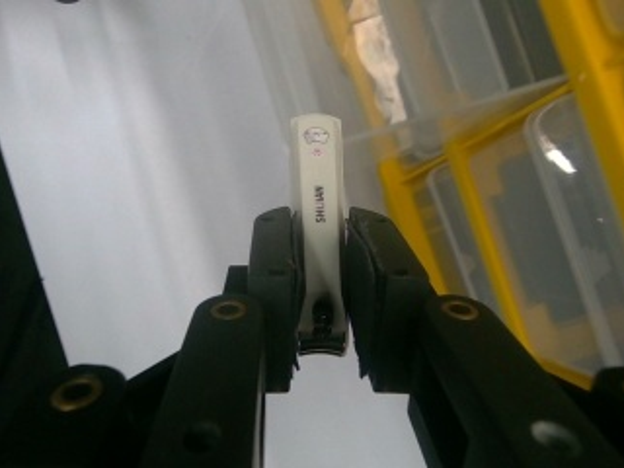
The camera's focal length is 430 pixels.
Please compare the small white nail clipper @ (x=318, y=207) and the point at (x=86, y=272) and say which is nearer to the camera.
small white nail clipper @ (x=318, y=207)
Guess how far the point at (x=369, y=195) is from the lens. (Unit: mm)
347
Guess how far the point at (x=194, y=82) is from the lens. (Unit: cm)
33.6
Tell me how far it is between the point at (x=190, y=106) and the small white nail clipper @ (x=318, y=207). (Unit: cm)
27.2
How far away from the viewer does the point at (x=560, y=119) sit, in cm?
15.7
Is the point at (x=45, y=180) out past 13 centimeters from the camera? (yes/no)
yes
